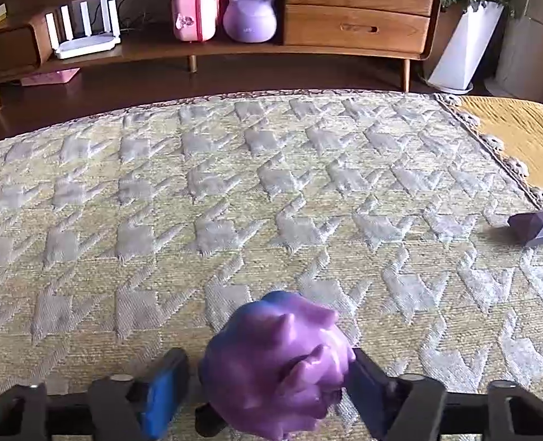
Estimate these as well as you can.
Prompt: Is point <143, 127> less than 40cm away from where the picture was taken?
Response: yes

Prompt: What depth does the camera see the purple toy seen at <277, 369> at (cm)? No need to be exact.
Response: ~11cm

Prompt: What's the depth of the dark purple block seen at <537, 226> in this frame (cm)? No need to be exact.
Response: ~22cm

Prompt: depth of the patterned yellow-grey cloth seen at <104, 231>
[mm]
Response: ~220mm

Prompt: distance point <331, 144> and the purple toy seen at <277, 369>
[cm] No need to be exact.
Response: ~20cm

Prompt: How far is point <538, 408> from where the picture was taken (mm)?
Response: ~69mm

